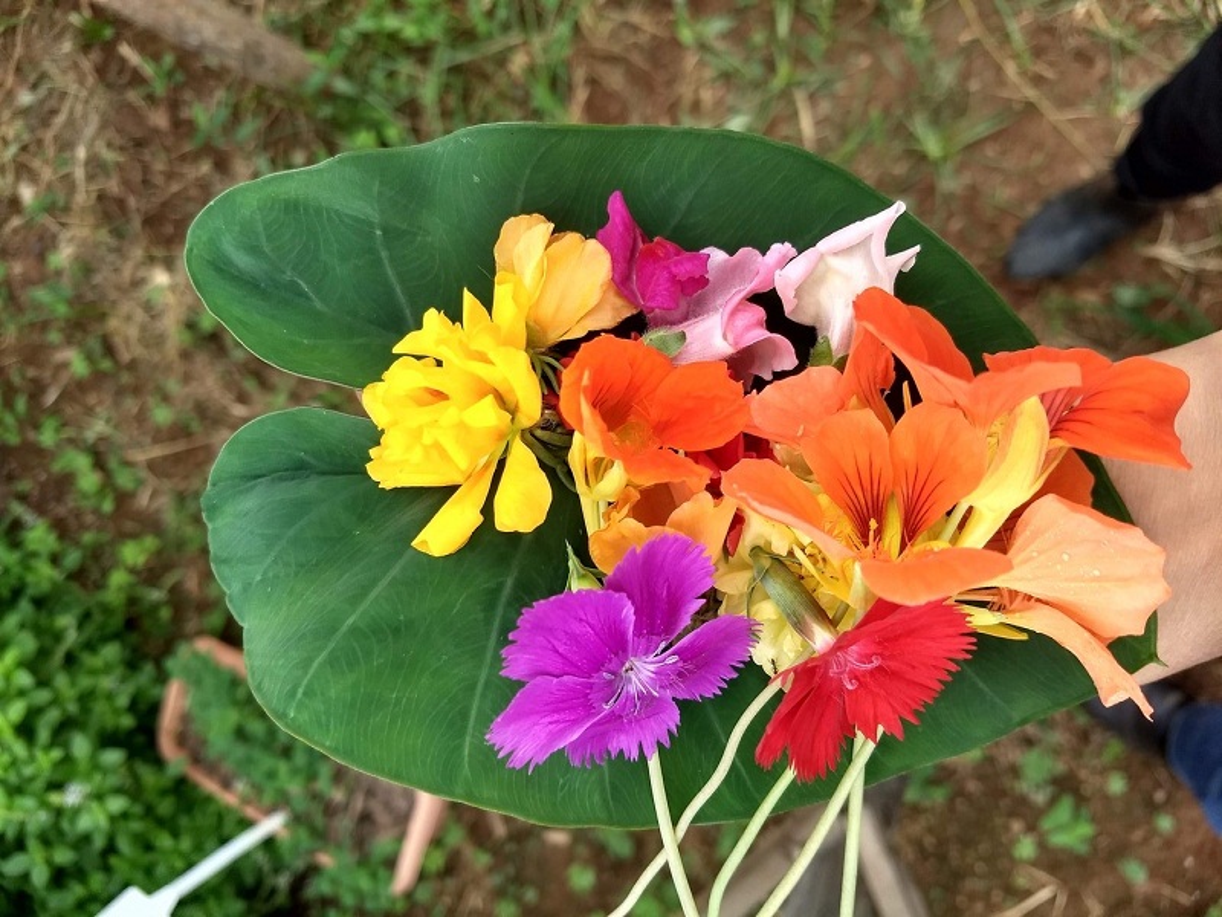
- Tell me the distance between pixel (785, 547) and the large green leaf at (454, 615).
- 10.5 cm
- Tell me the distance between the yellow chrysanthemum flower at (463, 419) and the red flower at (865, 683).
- 10.0 cm
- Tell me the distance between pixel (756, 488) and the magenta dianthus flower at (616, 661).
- 5.1 cm
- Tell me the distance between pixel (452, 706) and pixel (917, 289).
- 16.1 cm
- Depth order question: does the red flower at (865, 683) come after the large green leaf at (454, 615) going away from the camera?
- no
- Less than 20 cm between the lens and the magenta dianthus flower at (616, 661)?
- no
